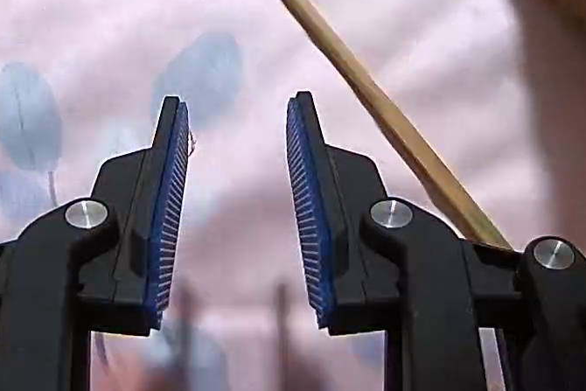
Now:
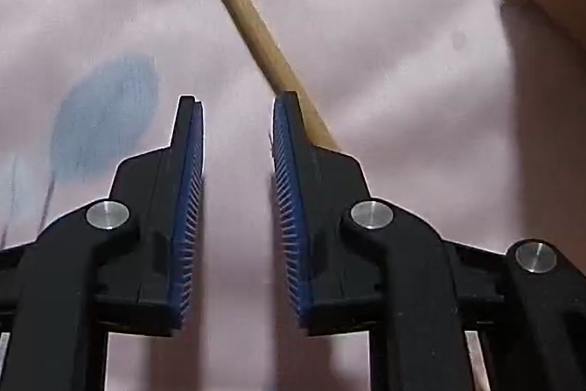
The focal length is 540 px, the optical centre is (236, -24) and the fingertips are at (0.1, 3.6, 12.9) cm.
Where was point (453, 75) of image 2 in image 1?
[473, 37]
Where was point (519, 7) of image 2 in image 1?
out of view
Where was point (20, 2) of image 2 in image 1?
out of view
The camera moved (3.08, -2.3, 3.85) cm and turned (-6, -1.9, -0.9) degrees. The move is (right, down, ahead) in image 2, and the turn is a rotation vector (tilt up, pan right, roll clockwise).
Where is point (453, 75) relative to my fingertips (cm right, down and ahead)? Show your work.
In image 1: (473, 37)
Lens distortion: noticeable, but triangulation still works here
With the camera's turn undone = (473, 37) rotated by (6, 1.9, 0.9) degrees = (492, -15)
Shift in y = -15 - 75 = -90 px
Pixels from centre = -15 - (-24) = 9 px
Depth = (focal length · move down - pixels from centre · move ahead) / shift = (540 · (-2.3) - 9 · 3.85) / (-90) = (-1242 - 34.65) / (-90) = -1276.65 / (-90) = 14.2 cm
Right of the camera ≈ 6.1 cm
Down from the camera ≈ 2.8 cm
From the fingertips = (right, down, depth) - fingertips = (6.1, 2.8, 14.2) - (0.1, 3.6, 12.9) = (6.0, -0.8, 1.3) cm
If I closed now, would that point be between the fingertips? no
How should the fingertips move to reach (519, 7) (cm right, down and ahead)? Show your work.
In image 1: out of view, so can't triangulate
Depth by eye ≈ 14.5 cm
Right of the camera ≈ 8.4 cm
Down from the camera ≈ 0.9 cm
From the fingertips = (right, down, depth) - fingertips = (8.4, 0.9, 14.5) - (0.1, 3.6, 12.9) = (8.3, -2.7, 1.6) cm
If I closed now, would that point be between the fingertips? no
